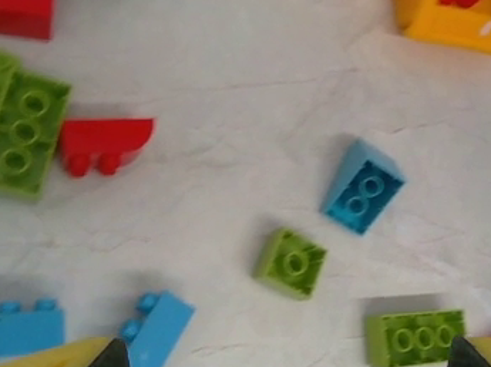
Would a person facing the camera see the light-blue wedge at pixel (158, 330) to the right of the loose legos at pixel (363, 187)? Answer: Yes
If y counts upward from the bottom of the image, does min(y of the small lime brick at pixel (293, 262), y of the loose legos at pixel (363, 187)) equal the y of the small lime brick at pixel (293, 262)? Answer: Yes
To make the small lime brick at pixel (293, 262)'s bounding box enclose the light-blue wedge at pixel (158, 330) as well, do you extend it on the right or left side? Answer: Left
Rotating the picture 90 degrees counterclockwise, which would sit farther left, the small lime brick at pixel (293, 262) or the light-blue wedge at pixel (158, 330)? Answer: The small lime brick
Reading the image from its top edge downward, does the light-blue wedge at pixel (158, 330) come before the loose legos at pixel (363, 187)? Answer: No
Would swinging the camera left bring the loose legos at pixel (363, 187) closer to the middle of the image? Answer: No
